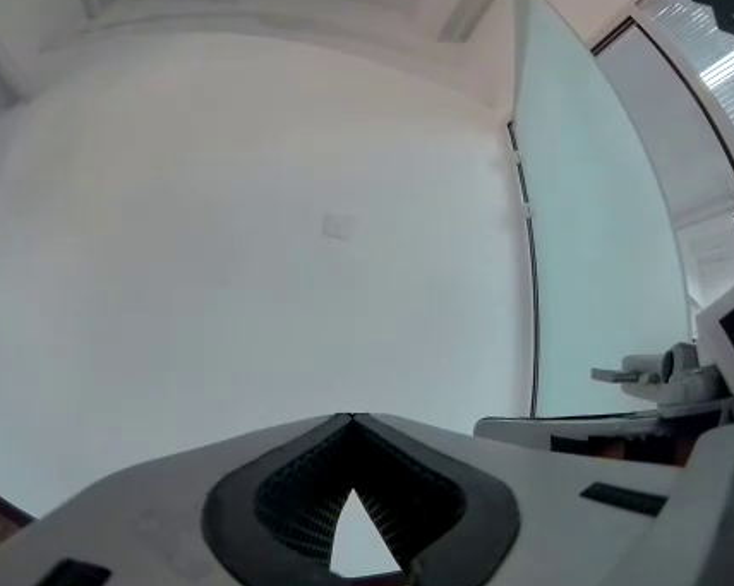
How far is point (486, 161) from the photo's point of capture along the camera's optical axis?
122.2cm

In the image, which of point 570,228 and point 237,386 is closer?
point 237,386

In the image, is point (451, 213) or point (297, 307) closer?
point (297, 307)

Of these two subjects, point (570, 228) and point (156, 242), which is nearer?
point (156, 242)

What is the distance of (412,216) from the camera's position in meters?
1.02

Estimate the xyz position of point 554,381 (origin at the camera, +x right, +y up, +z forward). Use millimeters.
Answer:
(761, -358, 909)

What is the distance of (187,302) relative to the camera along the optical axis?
718 millimetres

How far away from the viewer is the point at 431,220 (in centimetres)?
104.6

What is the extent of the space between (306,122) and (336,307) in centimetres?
78.0

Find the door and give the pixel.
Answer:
(599, 228)

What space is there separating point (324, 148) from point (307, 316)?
67.2 centimetres

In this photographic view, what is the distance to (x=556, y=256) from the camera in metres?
0.99

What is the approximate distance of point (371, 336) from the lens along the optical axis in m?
0.89

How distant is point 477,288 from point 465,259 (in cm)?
13.4

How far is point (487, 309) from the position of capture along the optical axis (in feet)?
3.51

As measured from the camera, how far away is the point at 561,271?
95.7 centimetres

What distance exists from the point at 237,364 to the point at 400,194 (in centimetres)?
87.9

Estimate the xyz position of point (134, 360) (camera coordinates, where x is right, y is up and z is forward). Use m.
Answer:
(-0.737, -0.226, 0.633)
